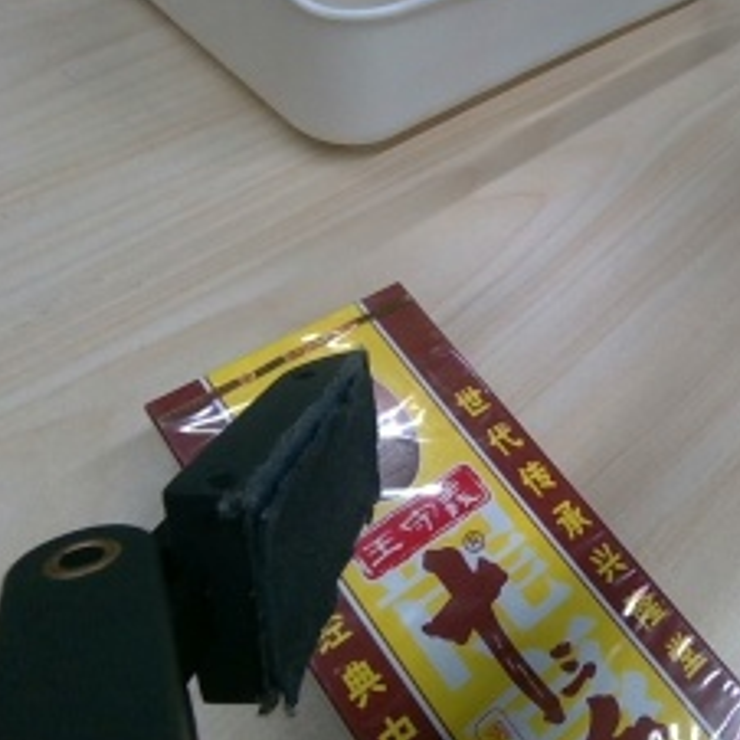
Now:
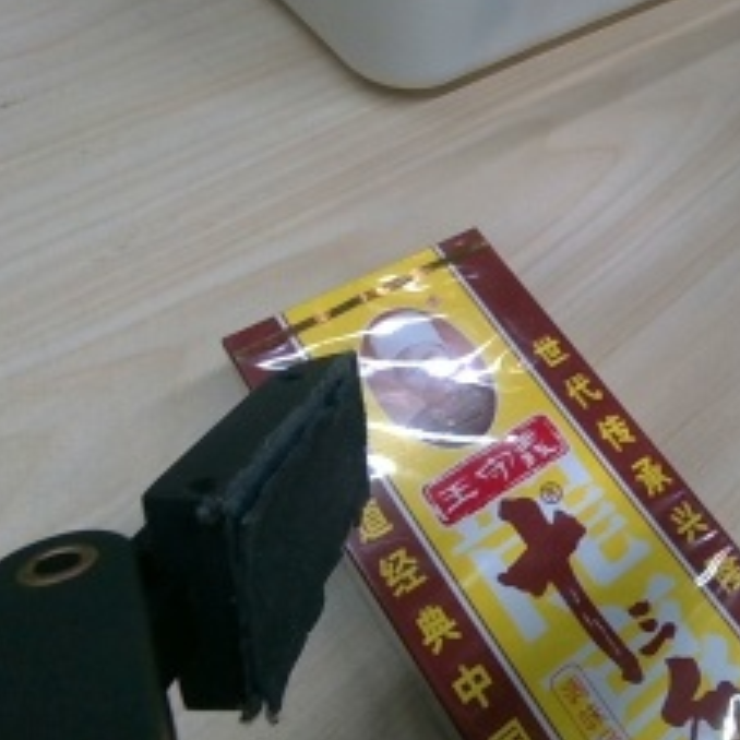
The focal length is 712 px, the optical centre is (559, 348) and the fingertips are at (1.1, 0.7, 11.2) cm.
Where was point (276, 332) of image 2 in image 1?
[201, 395]
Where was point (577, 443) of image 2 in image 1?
[499, 491]
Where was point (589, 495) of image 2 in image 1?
[511, 542]
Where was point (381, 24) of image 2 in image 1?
[325, 81]
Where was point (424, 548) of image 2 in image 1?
[349, 603]
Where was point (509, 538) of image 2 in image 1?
[433, 588]
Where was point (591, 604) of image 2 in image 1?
[513, 648]
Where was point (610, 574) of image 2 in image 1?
[532, 618]
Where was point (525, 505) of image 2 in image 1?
[449, 555]
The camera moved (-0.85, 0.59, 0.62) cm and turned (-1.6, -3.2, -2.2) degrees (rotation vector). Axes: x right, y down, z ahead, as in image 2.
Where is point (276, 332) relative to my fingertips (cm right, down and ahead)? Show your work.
Same point in image 1: (201, 395)
Lens distortion: small
Corrected for the turn = (201, 395) rotated by (1.6, 3.2, 2.2) degrees = (249, 361)
Parallax in y = 361 - 332 = 29 px
Pixels from centre = 361 - 348 = 13 px
Depth = (focal length · move down - pixels from centre · move ahead) / parallax = (712 · 0.59 - 13 · 0.62) / 29 = (420.08 - 8.06) / 29 = 412.02 / 29 = 14.2 cm
Right of the camera = (x - centre x) · depth / focal length = (276 - 559) · 14.2 / 712 = -5.6 cm
Down from the camera = (y - centre y) · depth / focal length = (332 - 348) · 14.2 / 712 = -0.3 cm
From the fingertips = (right, down, depth) - fingertips = (-5.6, -0.3, 14.2) - (1.1, 0.7, 11.2) = (-6.7, -1.0, 3.0) cm
Between the fingers? no
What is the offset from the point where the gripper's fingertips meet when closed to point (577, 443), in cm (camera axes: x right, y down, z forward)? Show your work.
Same point in image 1: (499, 491)
Lens distortion: small
Corrected for the turn = (499, 491) rotated by (1.6, 3.2, 2.2) degrees = (534, 468)
Parallax in x = 534 - 577 = -43 px
Pixels from centre = 534 - 559 = -25 px
Depth = (focal length · move right - pixels from centre · move ahead) / parallax = (712 · (-0.85) - (-25) · 0.62) / (-43) = (-605.2 - (-15.5)) / (-43) = -589.7 / (-43) = 13.7 cm
Right of the camera = (x - centre x) · depth / focal length = (577 - 559) · 13.7 / 712 = 0.3 cm
Down from the camera = (y - centre y) · depth / focal length = (443 - 348) · 13.7 / 712 = 1.8 cm
From the fingertips = (right, down, depth) - fingertips = (0.3, 1.8, 13.7) - (1.1, 0.7, 11.2) = (-0.8, 1.1, 2.5) cm
Between the fingers? no
